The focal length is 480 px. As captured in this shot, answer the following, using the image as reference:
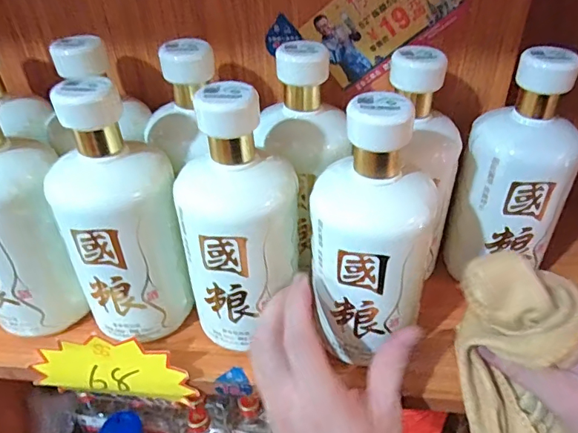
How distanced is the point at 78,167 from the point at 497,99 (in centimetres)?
31.8

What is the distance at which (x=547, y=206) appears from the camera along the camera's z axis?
1.134ft

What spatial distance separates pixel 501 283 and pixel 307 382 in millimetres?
130

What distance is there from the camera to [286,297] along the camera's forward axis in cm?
30.1

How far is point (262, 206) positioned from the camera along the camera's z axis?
0.298 meters

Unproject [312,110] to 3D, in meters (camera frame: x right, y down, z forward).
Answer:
(0.018, -0.079, 0.356)

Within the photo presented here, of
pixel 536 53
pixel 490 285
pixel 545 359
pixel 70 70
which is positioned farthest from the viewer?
pixel 70 70

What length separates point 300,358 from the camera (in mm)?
283

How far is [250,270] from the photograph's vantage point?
0.313 metres

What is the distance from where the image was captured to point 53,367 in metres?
0.362

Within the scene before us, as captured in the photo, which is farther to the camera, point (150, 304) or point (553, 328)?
point (150, 304)

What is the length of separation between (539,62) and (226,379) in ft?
1.023

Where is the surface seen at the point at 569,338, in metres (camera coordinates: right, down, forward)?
(0.159, 0.069, 0.265)

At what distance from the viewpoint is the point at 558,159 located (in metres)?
0.338

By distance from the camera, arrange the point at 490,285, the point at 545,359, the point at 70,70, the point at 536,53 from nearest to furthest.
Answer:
the point at 545,359, the point at 490,285, the point at 536,53, the point at 70,70

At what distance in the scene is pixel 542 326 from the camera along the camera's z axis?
27.2 cm

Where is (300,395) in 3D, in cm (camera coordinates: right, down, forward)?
(0.7, 10.5, 28.0)

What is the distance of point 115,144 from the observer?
12.32 inches

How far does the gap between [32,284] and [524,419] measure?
13.71 inches

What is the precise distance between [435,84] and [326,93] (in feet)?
0.324

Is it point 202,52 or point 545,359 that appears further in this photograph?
point 202,52

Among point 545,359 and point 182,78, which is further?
point 182,78

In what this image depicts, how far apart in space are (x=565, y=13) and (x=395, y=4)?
272mm
